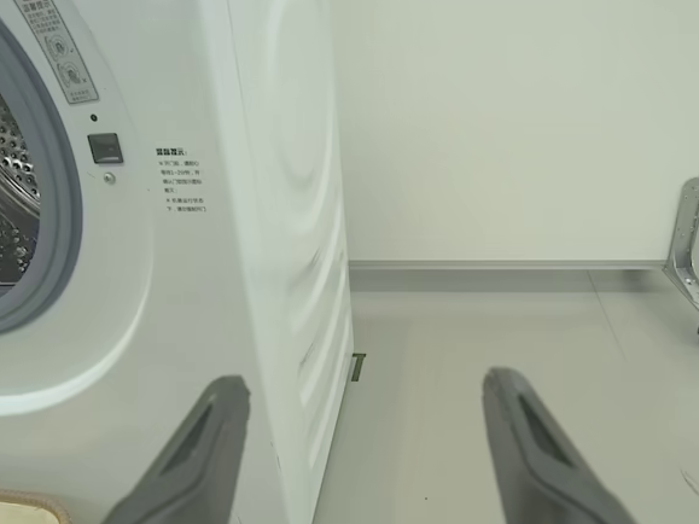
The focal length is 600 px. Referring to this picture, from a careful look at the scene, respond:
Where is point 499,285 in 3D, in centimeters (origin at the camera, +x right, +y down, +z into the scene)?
(29.6, 4.8, 119.4)

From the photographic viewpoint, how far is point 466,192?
1071mm

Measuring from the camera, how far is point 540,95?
98.9 cm

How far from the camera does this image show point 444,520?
2.212 feet

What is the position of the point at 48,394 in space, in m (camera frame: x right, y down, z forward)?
(-0.276, 0.122, 0.550)

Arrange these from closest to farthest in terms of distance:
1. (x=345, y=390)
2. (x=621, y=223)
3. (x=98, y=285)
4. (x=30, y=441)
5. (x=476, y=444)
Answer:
(x=98, y=285)
(x=30, y=441)
(x=476, y=444)
(x=345, y=390)
(x=621, y=223)

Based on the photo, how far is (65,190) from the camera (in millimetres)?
455

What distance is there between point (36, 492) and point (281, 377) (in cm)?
29.9

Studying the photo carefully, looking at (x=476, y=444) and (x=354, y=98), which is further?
(x=354, y=98)

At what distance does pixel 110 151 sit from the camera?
438 millimetres

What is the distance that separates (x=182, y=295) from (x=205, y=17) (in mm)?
198

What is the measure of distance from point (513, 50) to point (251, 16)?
0.627 meters

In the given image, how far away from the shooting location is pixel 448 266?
1.146 m

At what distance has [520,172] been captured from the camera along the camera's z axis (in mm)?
1046

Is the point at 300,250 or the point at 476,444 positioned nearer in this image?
the point at 300,250

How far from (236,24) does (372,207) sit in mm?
693

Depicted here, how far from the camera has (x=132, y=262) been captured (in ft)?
1.560

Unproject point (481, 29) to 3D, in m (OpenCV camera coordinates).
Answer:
(0.202, -0.357, 0.956)

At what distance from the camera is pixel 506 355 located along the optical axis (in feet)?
3.182

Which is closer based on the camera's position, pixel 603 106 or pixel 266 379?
pixel 266 379

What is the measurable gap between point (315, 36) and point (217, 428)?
0.615 meters

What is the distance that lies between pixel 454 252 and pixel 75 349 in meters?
0.740

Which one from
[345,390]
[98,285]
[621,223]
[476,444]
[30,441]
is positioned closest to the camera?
[98,285]
